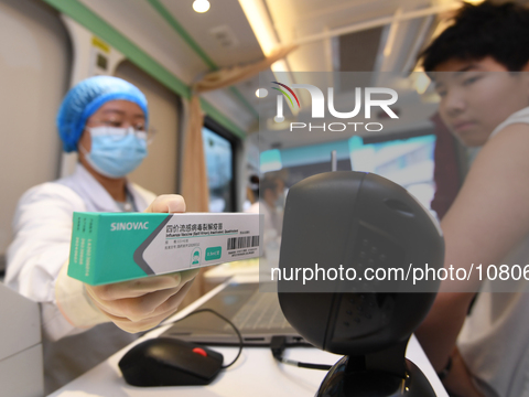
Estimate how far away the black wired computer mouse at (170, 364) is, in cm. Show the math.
Opposite edges: (118, 362), (222, 362)
Real span ~ 16.2 cm
Span in pixels = 222 - 118 = 104 px
Focal length ~ 250 px
Distance = focal length * real span / span in pixels = 250 * 16.2 / 104 = 38.9 cm
